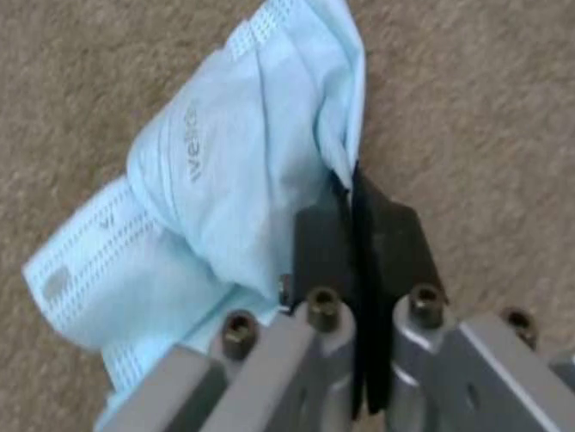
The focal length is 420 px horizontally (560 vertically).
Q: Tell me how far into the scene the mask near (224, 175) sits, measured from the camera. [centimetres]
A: It's 13.2 centimetres away.
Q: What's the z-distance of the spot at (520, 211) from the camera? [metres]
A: Around 0.128 metres.
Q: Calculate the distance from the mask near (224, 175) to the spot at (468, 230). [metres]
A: I get 0.078 metres.
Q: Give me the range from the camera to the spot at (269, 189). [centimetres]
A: Roughly 12.9 centimetres.
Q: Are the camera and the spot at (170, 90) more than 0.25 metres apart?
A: No.
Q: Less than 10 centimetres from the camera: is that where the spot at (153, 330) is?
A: No.
